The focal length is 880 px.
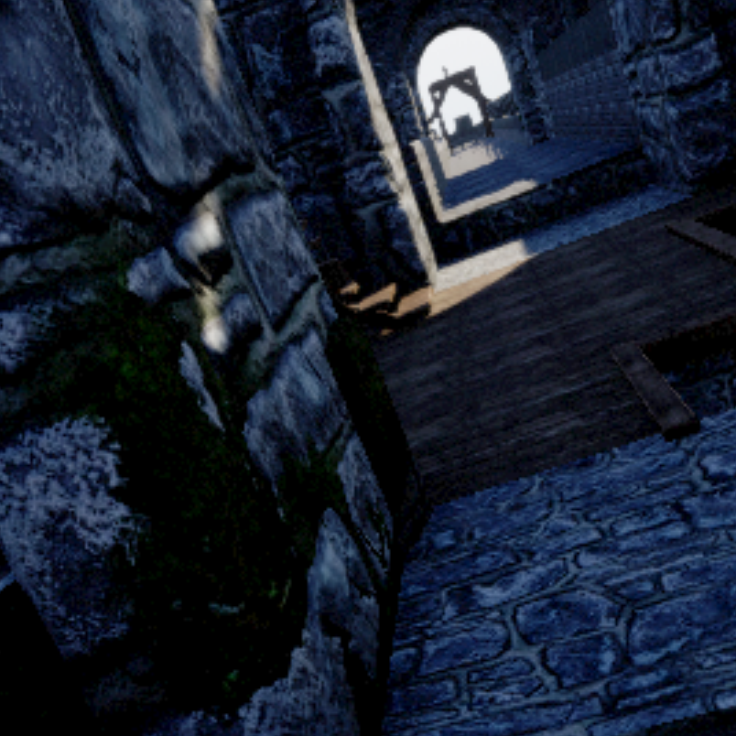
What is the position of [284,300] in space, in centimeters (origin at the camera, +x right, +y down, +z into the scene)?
(-28, -20, 315)

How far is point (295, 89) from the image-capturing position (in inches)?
378

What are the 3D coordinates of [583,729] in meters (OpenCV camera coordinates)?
(0.57, 0.95, 2.15)

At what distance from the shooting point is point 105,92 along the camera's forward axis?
2209 millimetres

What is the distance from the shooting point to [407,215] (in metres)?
9.68

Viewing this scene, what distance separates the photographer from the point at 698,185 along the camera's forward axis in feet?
30.6

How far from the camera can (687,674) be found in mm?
2212

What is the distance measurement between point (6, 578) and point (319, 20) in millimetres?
8176

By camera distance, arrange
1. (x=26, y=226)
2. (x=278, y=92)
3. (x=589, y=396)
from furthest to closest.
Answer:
1. (x=278, y=92)
2. (x=589, y=396)
3. (x=26, y=226)

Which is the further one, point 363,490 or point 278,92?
point 278,92

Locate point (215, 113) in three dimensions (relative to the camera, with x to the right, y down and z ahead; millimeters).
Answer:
(-499, -802, 3151)

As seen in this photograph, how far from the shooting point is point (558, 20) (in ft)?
66.8

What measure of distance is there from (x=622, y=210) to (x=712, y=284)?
4.72 m

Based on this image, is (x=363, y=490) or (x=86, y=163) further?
(x=363, y=490)

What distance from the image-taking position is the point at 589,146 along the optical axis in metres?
14.6

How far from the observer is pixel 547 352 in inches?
229

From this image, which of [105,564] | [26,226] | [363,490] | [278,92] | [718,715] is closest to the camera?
[26,226]

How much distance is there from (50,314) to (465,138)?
77585mm

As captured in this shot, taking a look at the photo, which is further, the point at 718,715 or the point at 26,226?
the point at 718,715

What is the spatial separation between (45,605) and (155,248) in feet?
2.79

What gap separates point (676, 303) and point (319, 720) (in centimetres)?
445

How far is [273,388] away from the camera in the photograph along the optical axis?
8.65 ft

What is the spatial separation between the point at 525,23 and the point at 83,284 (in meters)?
20.2
